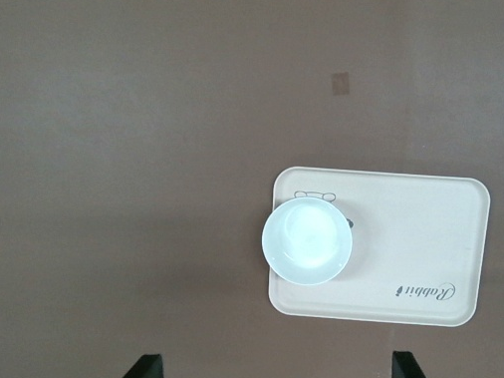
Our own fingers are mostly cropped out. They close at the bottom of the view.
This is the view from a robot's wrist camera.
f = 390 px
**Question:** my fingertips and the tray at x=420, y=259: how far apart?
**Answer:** Around 43.8 cm

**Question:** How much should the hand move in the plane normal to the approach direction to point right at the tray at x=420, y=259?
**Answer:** 18.0 cm right, 4.0 cm down

